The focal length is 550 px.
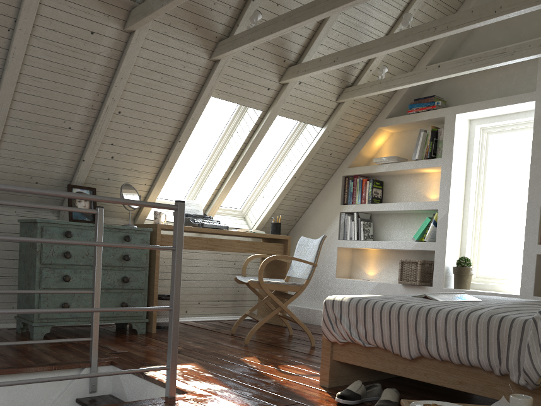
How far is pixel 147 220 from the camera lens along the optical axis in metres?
4.62

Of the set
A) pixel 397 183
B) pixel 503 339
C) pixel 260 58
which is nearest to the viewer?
pixel 503 339

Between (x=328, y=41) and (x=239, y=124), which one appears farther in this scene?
(x=239, y=124)

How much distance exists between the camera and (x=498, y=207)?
4.34 metres

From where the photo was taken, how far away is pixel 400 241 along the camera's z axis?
4812 millimetres

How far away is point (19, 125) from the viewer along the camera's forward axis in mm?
3551

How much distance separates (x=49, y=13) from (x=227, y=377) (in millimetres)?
2164

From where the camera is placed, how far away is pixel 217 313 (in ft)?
16.5

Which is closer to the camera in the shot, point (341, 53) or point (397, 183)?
point (341, 53)

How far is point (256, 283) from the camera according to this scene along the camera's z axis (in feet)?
12.3

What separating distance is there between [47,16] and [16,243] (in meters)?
1.61

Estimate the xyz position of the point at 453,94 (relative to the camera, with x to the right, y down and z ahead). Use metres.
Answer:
(1.47, -0.86, 4.60)

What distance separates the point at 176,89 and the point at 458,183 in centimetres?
222

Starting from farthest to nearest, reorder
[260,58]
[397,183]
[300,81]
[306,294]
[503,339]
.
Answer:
1. [306,294]
2. [397,183]
3. [300,81]
4. [260,58]
5. [503,339]

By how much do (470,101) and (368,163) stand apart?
1065 millimetres

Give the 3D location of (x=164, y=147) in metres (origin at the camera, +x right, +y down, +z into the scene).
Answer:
(-0.77, -0.39, 4.16)

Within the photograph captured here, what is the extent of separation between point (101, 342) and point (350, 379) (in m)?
1.71

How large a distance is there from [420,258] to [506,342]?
9.13ft

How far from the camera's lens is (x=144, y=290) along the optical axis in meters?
3.96

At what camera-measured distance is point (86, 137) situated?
382 cm

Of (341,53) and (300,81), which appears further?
(300,81)

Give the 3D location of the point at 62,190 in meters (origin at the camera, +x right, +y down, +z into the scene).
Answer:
(-1.48, -0.09, 4.04)

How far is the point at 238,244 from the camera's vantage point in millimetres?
4592
